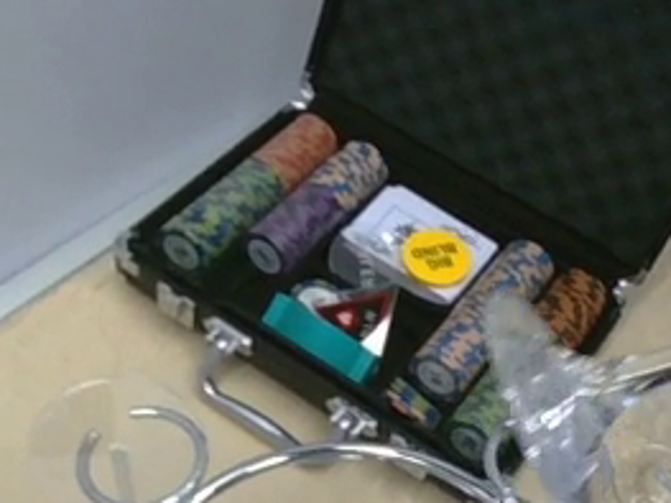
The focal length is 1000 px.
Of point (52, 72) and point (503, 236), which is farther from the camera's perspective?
point (503, 236)

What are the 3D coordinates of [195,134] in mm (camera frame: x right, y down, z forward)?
(-105, -86, 784)

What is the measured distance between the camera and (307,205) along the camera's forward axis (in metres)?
0.702

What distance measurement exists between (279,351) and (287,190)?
0.458ft

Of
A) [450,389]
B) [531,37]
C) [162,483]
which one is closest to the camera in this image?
[162,483]

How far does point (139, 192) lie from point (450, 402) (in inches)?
10.93

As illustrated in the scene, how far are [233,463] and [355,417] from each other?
8.1 cm

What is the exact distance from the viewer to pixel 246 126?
80.5cm

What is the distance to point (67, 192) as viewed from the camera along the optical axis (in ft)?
2.302

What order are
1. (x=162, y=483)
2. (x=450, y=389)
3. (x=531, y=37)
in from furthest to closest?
(x=531, y=37), (x=450, y=389), (x=162, y=483)

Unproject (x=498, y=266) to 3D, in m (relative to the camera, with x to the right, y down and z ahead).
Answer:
(0.114, 0.011, 0.692)

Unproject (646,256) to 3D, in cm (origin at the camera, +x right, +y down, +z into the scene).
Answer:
(22.2, 0.4, 70.1)

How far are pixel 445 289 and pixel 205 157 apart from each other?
0.216 m

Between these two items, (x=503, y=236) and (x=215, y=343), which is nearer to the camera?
(x=215, y=343)

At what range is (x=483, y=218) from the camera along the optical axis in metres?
0.736

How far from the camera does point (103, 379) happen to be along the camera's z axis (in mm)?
635

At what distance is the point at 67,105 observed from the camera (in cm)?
65.9

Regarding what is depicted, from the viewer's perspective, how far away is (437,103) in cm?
74.8

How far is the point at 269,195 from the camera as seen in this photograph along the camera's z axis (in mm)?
708

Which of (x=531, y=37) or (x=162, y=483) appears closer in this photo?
(x=162, y=483)

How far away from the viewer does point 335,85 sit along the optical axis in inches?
30.97

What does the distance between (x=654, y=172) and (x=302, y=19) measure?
30.8cm

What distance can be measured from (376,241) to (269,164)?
9.3 cm
